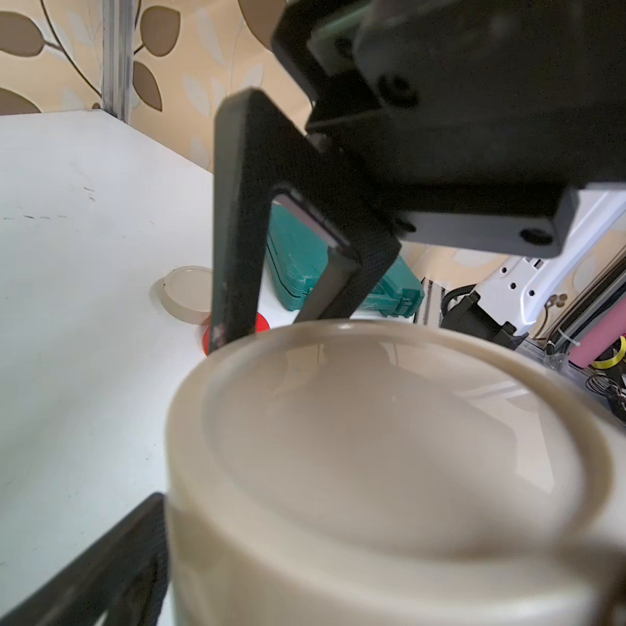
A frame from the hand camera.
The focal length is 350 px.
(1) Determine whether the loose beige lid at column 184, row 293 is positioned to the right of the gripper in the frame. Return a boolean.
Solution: False
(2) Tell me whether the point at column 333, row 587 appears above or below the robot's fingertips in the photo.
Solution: Below.
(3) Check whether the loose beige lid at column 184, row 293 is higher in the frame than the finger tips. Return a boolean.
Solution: True.
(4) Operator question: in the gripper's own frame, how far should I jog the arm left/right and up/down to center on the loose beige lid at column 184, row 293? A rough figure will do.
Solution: Left by 0.19 m / down by 0.07 m.
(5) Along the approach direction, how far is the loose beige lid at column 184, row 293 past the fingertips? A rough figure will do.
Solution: 0.30 m.
